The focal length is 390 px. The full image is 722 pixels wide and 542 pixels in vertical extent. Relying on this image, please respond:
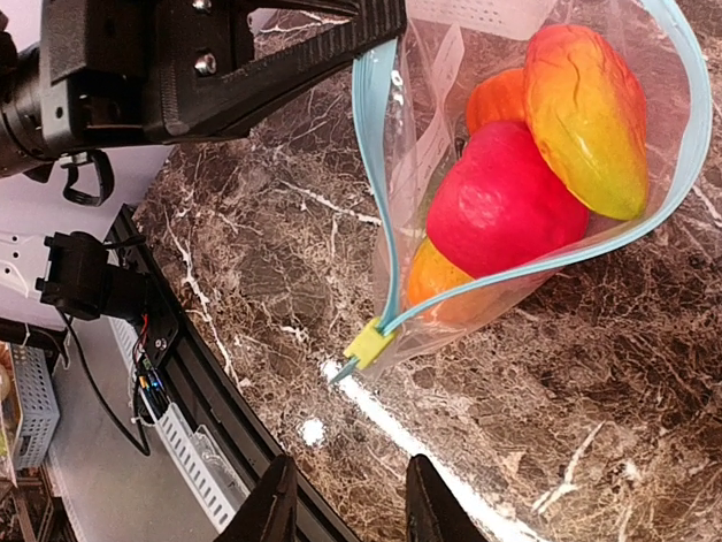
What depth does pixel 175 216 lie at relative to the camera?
470mm

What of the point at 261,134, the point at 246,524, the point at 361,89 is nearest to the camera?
the point at 246,524

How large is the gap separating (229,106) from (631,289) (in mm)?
245

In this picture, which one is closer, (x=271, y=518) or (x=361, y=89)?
(x=271, y=518)

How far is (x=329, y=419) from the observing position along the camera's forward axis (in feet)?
0.957

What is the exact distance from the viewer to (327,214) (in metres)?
0.345

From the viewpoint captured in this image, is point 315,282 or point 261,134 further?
point 261,134

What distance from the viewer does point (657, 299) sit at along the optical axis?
0.202 meters

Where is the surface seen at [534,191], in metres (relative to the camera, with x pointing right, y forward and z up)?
(0.066, 0.139, 0.030)

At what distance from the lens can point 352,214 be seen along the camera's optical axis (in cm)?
33.2

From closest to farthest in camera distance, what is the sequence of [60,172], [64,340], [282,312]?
[282,312] → [60,172] → [64,340]

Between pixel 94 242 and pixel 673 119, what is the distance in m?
0.549

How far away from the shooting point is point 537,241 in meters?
0.141

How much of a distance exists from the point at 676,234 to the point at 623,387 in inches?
4.19

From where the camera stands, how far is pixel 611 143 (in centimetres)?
11.9

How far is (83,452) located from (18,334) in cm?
23.9

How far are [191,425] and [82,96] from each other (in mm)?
363

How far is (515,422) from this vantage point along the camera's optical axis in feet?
0.747

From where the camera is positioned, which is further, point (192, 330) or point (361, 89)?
point (192, 330)

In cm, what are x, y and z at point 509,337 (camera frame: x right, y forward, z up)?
(9.8, 24.5, -4.4)

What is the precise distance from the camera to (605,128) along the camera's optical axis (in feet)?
0.388

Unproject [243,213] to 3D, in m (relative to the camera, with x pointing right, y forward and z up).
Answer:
(-0.124, 0.402, 0.061)

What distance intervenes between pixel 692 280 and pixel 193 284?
18.02 inches
